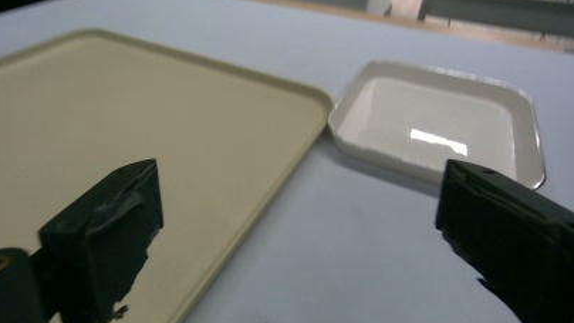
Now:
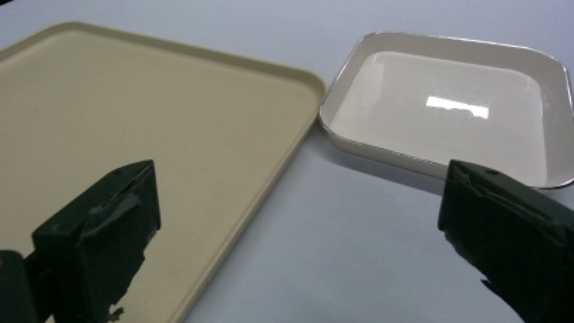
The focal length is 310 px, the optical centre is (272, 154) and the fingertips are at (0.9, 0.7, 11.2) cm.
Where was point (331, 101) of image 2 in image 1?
[337, 114]
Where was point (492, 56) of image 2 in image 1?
[473, 88]
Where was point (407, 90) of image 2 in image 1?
[401, 110]
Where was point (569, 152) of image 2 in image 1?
[533, 167]
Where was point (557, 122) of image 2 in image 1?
[525, 146]
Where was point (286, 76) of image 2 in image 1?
[296, 90]
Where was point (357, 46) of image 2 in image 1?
[359, 70]
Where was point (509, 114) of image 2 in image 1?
[486, 136]
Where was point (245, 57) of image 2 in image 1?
[258, 71]
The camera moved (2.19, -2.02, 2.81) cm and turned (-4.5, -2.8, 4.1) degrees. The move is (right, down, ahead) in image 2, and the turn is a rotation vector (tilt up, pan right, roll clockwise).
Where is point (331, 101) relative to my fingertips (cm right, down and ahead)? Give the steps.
Same point in image 1: (337, 114)
Lens distortion: small
With the camera's turn undone = (337, 114) rotated by (4.5, 2.8, -4.1) degrees = (350, 83)
Parallax in x = 350 − 331 = 19 px
Pixels from centre = 350 − 272 = 78 px
Depth = (focal length × move right − pixels from centre × move ahead) ÷ parallax = (310 × 2.19 − 78 × 2.81) ÷ 19 = (678.9 − 219.18) ÷ 19 = 459.72 ÷ 19 = 24.2 cm
Right of the camera = (x − centre x) × depth ÷ focal length = (331 − 272) × 24.2 ÷ 310 = 4.6 cm
Down from the camera = (y − centre y) × depth ÷ focal length = (101 − 154) × 24.2 ÷ 310 = -4.1 cm
Offset = (right, down, depth) − fingertips = (4.6, -4.1, 24.2) − (0.9, 0.7, 11.2) = (3.7, -4.8, 13.0) cm
Between the fingers? no
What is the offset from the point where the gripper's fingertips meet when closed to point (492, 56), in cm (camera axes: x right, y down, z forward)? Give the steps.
Same point in image 1: (473, 88)
Lens distortion: small
With the camera's turn undone = (473, 88) rotated by (4.5, 2.8, -4.1) degrees = (494, 44)
Parallax in y = 44 − 56 = -12 px
Pixels from centre = 44 − 154 = -110 px
Depth = (focal length × move down − pixels from centre × move ahead) ÷ parallax = (310 × (-2.02) − (-110) × 2.81) ÷ (-12) = (-626.2 − (-309.1)) ÷ (-12) = -317.1 ÷ (-12) = 26.4 cm
Right of the camera ≈ 19.0 cm
Down from the camera ≈ -8.5 cm
Offset = (right, down, depth) − fingertips = (19.0, -8.5, 26.4) − (0.9, 0.7, 11.2) = (18.1, -9.2, 15.2) cm
Between the fingers? no
